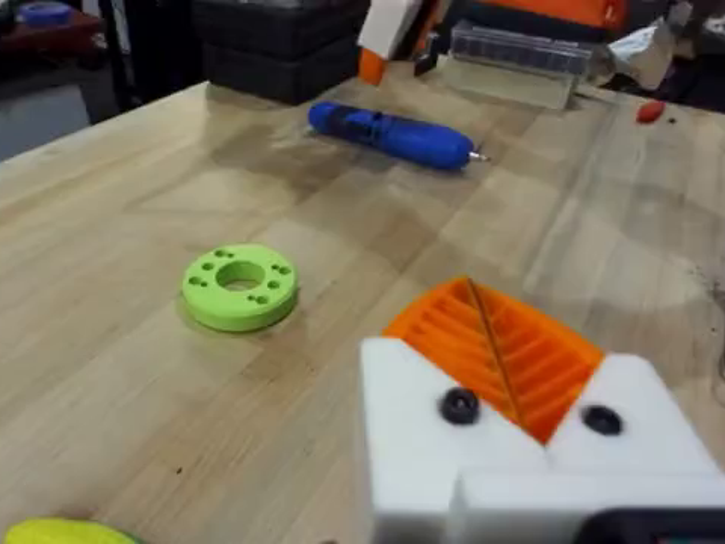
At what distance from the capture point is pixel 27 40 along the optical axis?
134.2 centimetres

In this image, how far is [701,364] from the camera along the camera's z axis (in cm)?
41.9

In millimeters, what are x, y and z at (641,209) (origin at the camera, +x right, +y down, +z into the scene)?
(296, -67, 601)

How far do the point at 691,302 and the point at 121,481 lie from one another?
458 millimetres

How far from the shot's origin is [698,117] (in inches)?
32.74

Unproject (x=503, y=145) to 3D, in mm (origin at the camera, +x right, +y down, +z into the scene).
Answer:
(178, -159, 707)

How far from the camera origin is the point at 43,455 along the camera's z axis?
0.312 meters

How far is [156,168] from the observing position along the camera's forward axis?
597mm

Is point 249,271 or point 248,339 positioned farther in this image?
point 249,271

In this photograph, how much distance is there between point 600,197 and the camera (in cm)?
61.7

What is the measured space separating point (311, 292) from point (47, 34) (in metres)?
1.353

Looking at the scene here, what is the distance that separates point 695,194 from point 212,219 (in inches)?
20.88

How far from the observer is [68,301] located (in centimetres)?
41.8

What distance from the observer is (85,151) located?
24.35 inches

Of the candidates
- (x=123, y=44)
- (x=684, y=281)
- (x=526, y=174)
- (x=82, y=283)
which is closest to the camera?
(x=82, y=283)

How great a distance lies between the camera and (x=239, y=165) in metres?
0.617

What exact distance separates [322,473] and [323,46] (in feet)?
2.077

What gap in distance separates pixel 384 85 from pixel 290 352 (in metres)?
0.587

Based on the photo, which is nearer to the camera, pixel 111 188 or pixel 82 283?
pixel 82 283

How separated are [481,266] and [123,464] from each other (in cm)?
32.8

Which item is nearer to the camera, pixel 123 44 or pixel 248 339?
pixel 248 339

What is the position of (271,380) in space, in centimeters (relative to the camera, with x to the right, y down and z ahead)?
(-6.3, 7.4, 37.2)

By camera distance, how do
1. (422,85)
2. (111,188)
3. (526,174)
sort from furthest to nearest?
(422,85)
(526,174)
(111,188)
